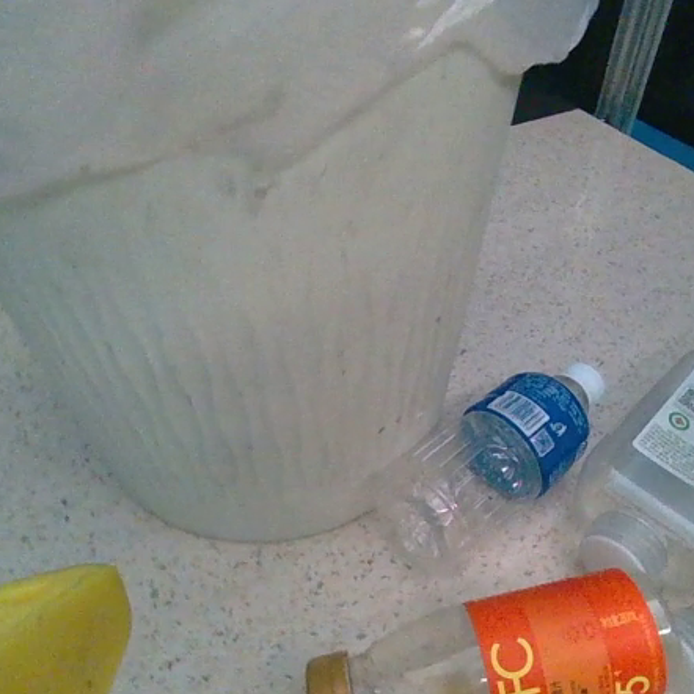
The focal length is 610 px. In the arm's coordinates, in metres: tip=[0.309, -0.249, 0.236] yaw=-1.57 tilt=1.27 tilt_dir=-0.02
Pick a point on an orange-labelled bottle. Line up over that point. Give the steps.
Orange-labelled bottle: pixel (544, 660)
Going straight down, the gripper lands: below the image
Gap right in the image ≈ 0.061 m
Gap up in the image ≈ 0.055 m
Image right, in the arm's axes = (cos(yaw), sin(yaw)) = (cos(-1.57), sin(-1.57)) = (0.001, -1.000)
Image up, in the arm's axes = (-sin(yaw), cos(yaw)) = (1.000, 0.001)
Move = gap right × image right + gap up × image up = 0.061 × (0.001, -1.000) + 0.055 × (1.000, 0.001) = (0.055, -0.061) m
Goal = tip + move = (0.309, -0.249) + (0.055, -0.061) = (0.364, -0.310) m
Length of the move = √(0.055² + (-0.061)²) = 0.082 m
Already lined up (within 0.02 m)? 0.082 ≥ 0.02, so no
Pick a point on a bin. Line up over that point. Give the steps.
Bin: pixel (230, 346)
Going straight down, the gripper lands: below the image
Gap right in the image ≈ -0.066 m
Gap up in the image ≈ 0.117 m
Image right, in the arm's axes = (cos(yaw), sin(yaw)) = (cos(-1.57), sin(-1.57)) = (0.001, -1.000)
Image up, in the arm's axes = (-sin(yaw), cos(yaw)) = (1.000, 0.001)
Move = gap right × image right + gap up × image up = -0.066 × (0.001, -1.000) + 0.117 × (1.000, 0.001) = (0.117, 0.066) m
Goal = tip + move = (0.309, -0.249) + (0.117, 0.066) = (0.426, -0.183) m
Length of the move = √(0.117² + 0.066²) = 0.134 m
Already lined up (within 0.02 m)? 0.134 ≥ 0.02, so no
